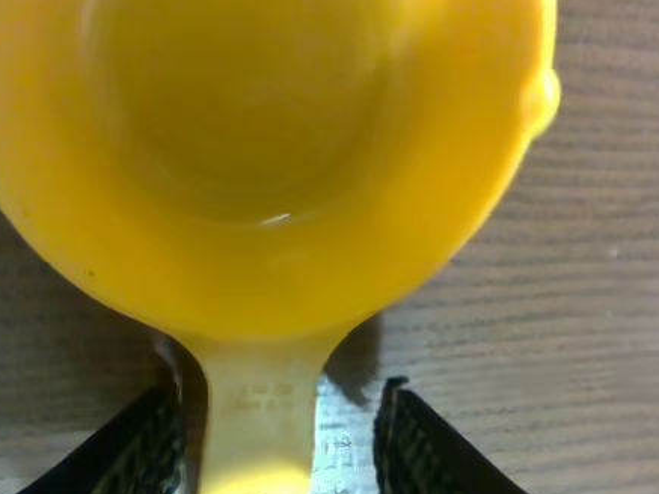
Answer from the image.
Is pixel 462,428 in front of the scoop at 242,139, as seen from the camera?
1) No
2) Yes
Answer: 1) No
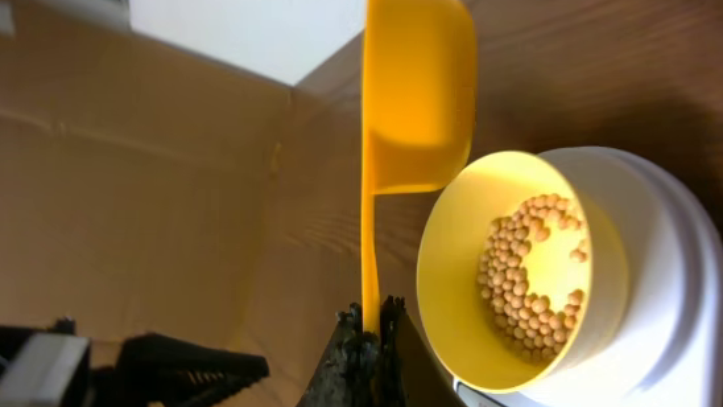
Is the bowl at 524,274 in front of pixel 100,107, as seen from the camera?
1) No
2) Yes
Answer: 2) Yes
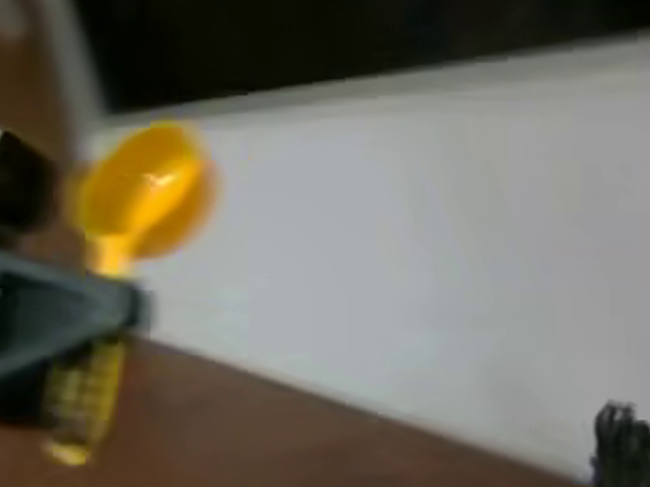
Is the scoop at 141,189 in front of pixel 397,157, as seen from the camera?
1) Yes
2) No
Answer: 1) Yes
